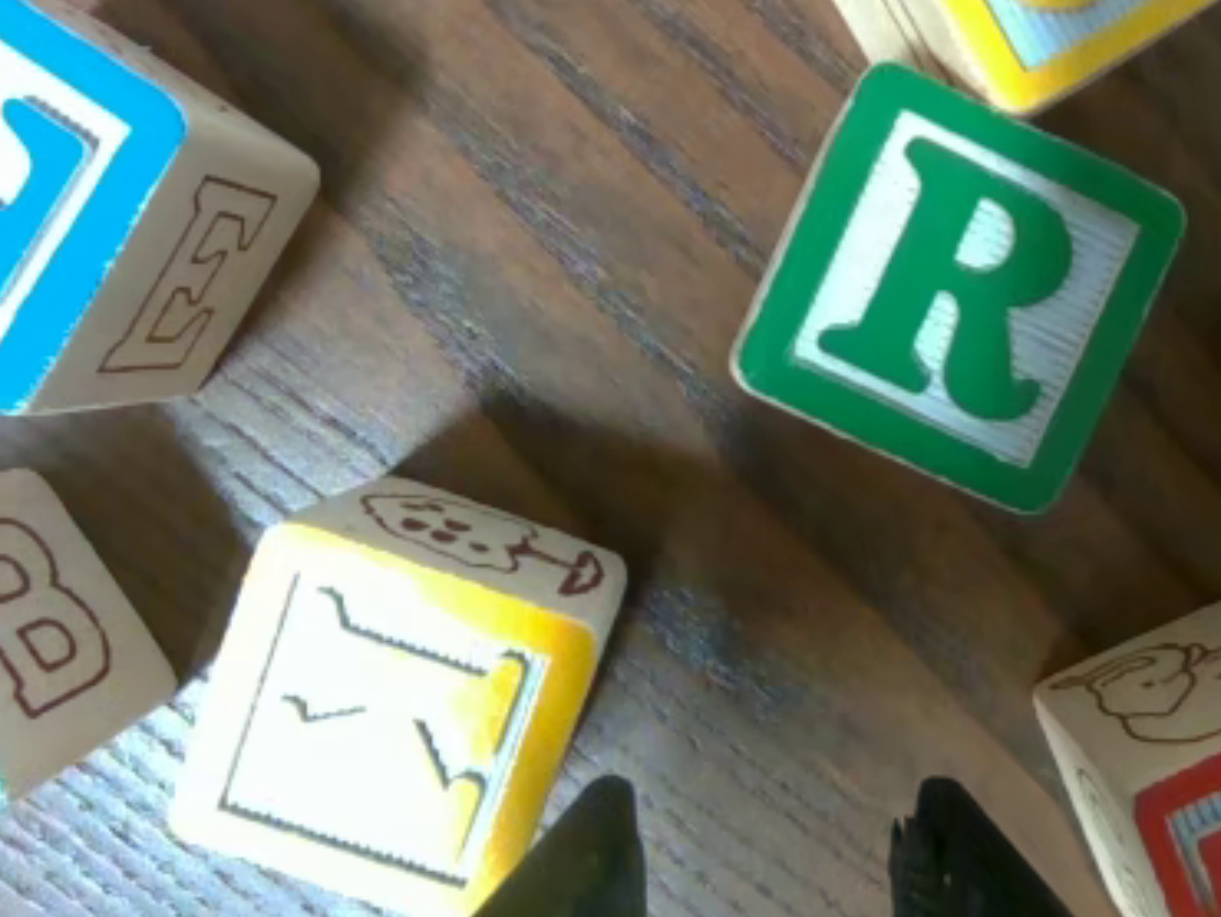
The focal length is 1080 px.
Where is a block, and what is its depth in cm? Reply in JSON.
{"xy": [978, 245], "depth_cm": 8.9}
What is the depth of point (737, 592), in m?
0.12
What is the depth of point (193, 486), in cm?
11.8
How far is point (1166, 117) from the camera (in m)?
0.12
